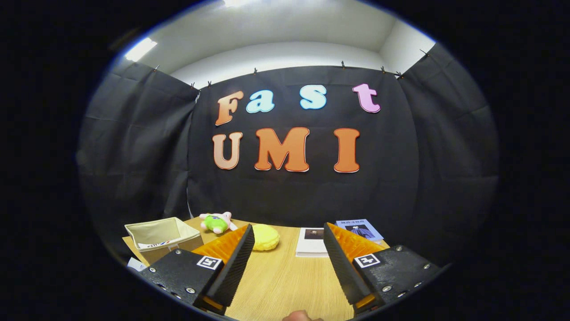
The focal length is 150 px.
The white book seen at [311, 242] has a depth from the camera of fifty-three centimetres.
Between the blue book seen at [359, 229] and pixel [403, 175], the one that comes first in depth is the blue book seen at [359, 229].
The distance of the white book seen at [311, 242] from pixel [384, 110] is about one hundred four centimetres.
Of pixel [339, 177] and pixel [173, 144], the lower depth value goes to pixel [339, 177].
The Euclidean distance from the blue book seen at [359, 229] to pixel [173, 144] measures one hundred fifty centimetres.
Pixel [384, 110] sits eighty centimetres from the camera.
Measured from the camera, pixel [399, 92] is seventy-seven centimetres away.
